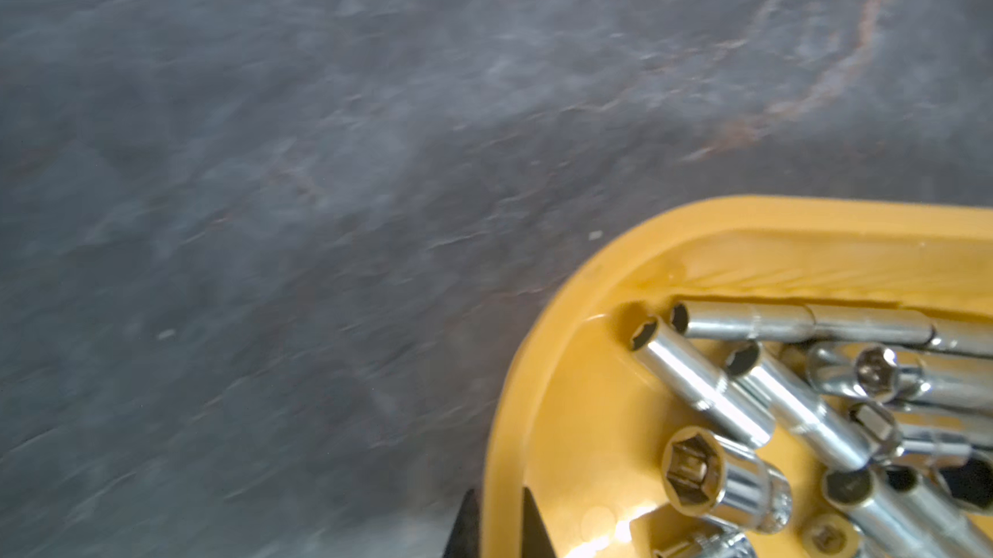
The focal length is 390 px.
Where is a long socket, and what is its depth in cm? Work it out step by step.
Position in the image: (815, 423)
Opposite edges: (783, 426), (814, 392)
Span in pixels = sqrt((814 - 783)^2 + (426 - 392)^2) = 46 px
Actual span ≈ 1.4 cm
Depth = focal length * actual span / span in pixels = 390 * 1.4 / 46 = 11.9 cm
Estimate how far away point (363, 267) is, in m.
0.122
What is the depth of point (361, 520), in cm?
11.5
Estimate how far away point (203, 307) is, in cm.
11.4
